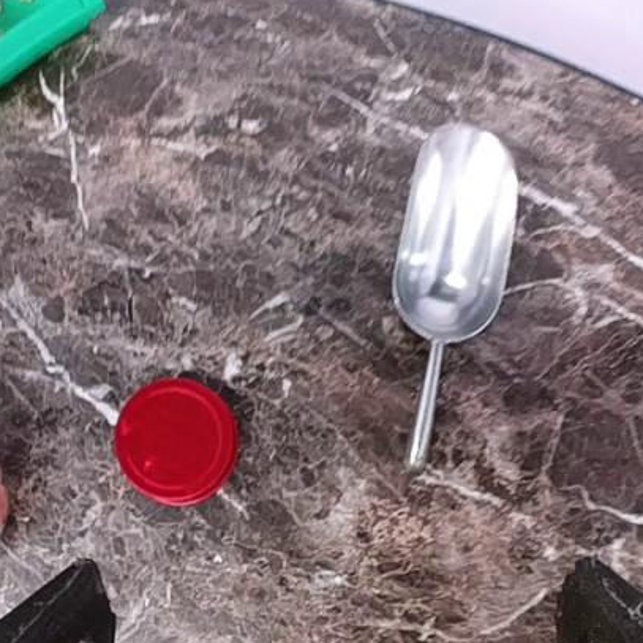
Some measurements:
If a grasp were aimed at the exact centre of this view, on which side of the red lid near (177,432) would the gripper close, right or left? -> right
In this photo, which way should my eyes move to go from the red lid near (177,432) to the silver metal scoop near (451,267), left or right? -> right
Would the silver metal scoop near (451,267) have to move rightward in the picture to reach its centre? -> no
